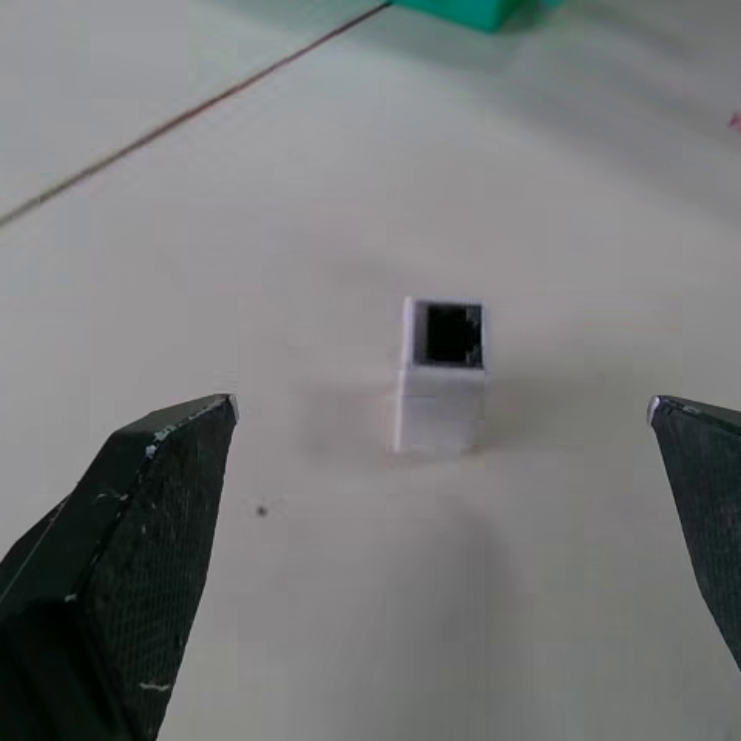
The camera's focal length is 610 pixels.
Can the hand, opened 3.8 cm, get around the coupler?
yes
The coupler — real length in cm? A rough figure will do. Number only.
3
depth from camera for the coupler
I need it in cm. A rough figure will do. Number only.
12
